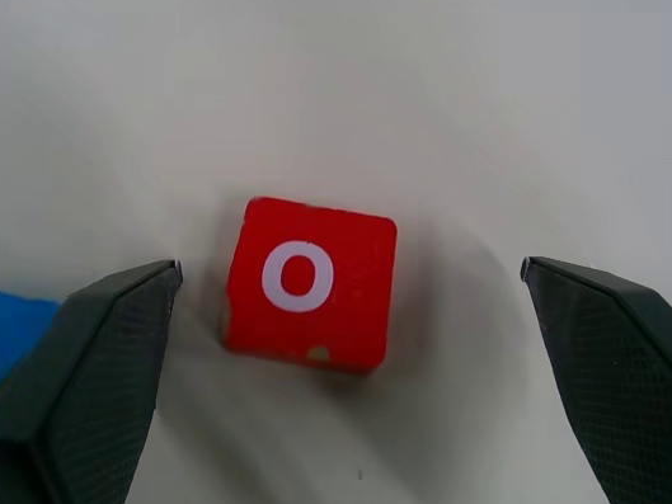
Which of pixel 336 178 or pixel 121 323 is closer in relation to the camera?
pixel 121 323

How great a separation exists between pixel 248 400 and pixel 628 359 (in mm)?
68

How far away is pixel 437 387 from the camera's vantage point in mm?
107

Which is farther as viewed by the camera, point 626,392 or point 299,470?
point 299,470

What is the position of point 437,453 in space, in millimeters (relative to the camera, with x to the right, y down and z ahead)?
(20, 41, 102)

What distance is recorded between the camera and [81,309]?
0.233 feet

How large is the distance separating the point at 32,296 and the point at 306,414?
6.2 cm

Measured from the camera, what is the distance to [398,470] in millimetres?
101

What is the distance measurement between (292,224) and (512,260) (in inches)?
2.04

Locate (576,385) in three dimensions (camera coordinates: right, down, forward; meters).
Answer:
(0.040, 0.022, 0.084)

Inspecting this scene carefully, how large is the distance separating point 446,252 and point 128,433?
0.074 m

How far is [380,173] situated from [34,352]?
8.1 centimetres

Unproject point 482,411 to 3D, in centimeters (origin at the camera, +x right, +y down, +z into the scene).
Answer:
(3.0, 3.3, 10.5)

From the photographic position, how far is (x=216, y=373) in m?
0.103

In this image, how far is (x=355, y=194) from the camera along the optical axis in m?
0.118

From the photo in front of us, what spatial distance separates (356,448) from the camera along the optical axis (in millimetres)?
102

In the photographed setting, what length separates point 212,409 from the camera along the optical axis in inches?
3.96

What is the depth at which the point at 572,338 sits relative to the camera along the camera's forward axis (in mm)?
86

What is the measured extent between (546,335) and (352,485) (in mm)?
47

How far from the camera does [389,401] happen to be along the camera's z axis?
0.345ft

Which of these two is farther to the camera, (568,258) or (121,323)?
(568,258)
